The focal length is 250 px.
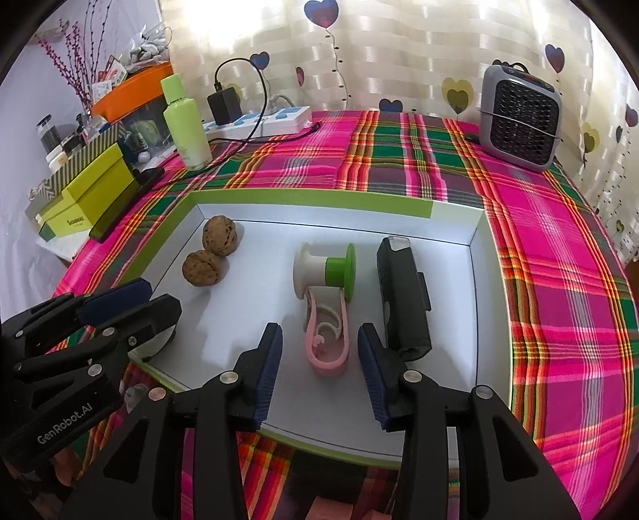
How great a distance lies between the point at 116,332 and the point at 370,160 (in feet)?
0.865

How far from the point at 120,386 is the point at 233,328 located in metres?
0.109

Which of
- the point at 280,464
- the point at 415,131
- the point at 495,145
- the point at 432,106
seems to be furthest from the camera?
the point at 432,106

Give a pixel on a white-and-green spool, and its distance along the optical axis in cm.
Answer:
[326,269], 13.0 cm

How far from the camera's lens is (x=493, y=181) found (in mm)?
205

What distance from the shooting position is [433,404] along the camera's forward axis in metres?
0.061

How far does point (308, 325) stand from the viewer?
0.391 feet

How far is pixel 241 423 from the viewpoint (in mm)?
64

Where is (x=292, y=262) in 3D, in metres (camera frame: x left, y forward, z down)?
(0.017, 0.169, -0.005)

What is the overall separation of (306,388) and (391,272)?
7.4 cm

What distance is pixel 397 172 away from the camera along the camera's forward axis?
225mm

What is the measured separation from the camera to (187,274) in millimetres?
153

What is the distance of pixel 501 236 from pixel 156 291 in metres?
0.285

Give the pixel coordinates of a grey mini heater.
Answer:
(519, 115)

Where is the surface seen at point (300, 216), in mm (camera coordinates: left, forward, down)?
(13, 182, -39)

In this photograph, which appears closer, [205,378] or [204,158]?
[205,378]

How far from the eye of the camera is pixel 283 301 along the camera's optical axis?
15.1cm

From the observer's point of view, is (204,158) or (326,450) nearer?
(326,450)

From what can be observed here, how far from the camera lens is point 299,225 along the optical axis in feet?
0.625

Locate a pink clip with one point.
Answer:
[328, 340]
